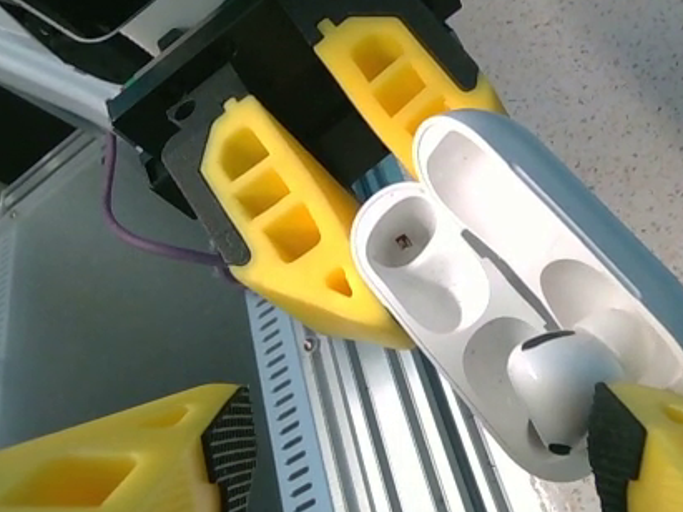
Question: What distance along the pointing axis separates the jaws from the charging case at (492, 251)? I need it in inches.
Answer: Something like 1.0 inches.

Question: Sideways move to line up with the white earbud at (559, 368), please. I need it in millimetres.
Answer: Approximately 20 millimetres to the right.

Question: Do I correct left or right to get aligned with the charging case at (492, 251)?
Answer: Right!

